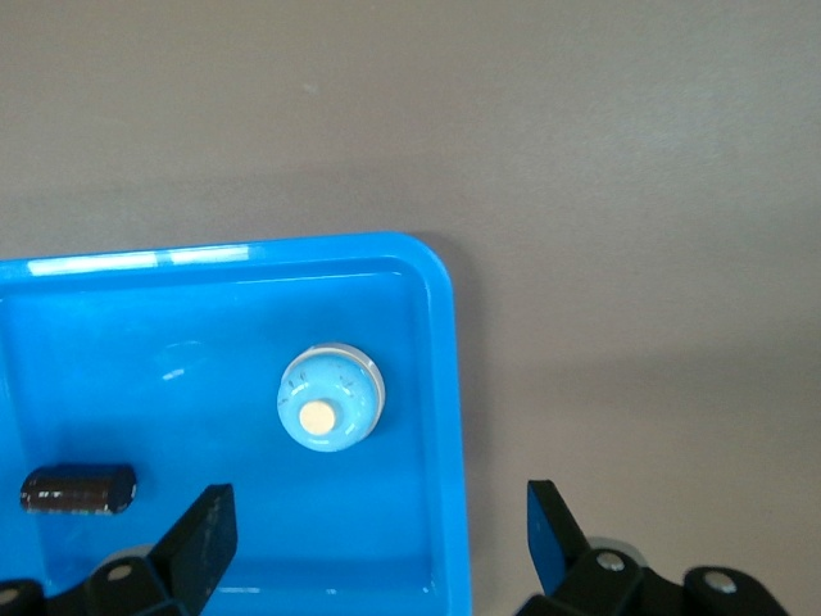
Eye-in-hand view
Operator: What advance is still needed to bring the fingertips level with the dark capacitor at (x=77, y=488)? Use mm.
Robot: 148 mm
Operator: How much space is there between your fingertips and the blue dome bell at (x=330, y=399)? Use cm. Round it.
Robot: 12 cm
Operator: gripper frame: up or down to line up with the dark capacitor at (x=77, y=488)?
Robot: down
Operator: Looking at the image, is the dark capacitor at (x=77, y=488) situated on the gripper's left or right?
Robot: left
